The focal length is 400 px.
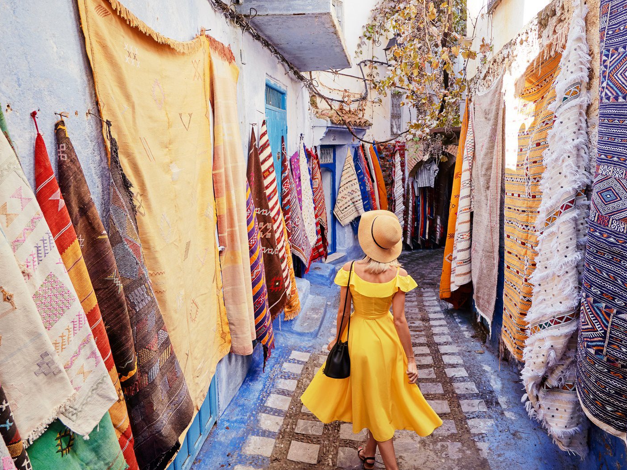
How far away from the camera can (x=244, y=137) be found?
11.2 ft

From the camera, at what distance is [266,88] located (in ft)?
13.9

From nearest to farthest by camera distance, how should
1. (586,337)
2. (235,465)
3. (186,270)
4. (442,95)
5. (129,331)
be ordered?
(129,331) → (586,337) → (186,270) → (235,465) → (442,95)

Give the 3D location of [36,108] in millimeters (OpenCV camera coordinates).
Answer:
(-889, -411, 1314)

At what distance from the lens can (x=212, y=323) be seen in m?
2.57

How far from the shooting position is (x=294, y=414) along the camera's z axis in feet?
10.4

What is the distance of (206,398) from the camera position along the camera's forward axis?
2820mm

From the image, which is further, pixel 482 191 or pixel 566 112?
pixel 482 191

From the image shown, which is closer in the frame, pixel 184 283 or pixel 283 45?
pixel 184 283

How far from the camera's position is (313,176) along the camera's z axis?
632 centimetres

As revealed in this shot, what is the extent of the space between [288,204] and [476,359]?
264 centimetres

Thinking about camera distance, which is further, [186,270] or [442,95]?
[442,95]

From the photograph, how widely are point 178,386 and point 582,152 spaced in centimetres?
235

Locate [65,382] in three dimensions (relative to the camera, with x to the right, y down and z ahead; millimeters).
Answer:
(-664, 394, 1120)

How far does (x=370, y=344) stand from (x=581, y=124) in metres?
1.69

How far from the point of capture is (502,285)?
3.82 meters

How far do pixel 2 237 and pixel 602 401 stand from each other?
2.25 metres

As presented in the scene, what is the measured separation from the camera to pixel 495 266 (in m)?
3.73

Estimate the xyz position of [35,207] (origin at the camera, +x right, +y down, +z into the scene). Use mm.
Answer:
(-766, -80, 1137)

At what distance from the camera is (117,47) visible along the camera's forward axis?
63.8 inches

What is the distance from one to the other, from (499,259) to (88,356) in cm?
350

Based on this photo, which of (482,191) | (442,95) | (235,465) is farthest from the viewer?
(442,95)

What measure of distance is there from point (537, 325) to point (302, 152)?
4152 millimetres
